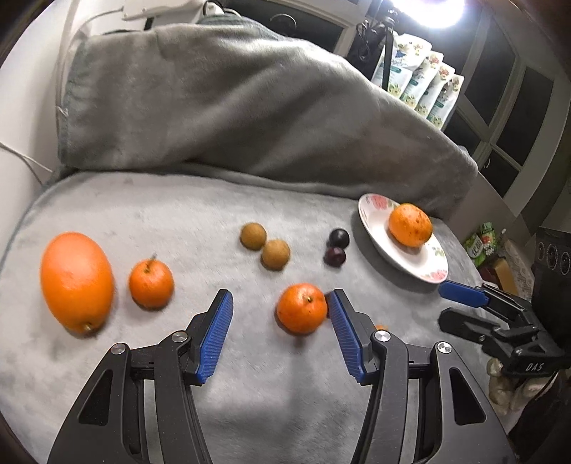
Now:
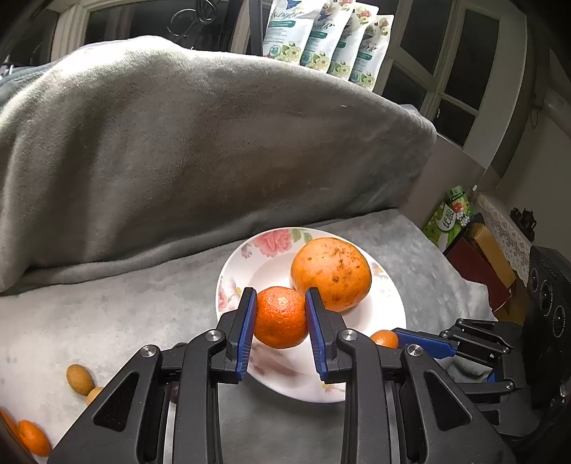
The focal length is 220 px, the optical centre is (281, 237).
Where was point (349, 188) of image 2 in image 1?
[418, 190]
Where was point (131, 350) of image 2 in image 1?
[296, 229]
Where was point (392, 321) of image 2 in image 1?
[440, 263]
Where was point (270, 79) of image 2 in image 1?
[400, 112]
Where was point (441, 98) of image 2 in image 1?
[492, 149]
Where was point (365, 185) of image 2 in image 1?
[427, 191]
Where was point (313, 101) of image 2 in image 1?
[415, 130]
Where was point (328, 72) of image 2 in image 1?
[413, 110]
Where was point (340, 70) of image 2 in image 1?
[420, 111]
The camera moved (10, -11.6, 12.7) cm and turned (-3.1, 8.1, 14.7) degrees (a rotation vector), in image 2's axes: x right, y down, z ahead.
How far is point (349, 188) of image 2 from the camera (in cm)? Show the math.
In image 1: (418, 190)
Lens distortion: too large to triangulate
Depth by eye ≈ 29.2 cm
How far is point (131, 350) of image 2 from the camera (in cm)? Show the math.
In image 1: (296, 229)
Lens distortion: too large to triangulate
Depth by eye ≈ 13.2 cm
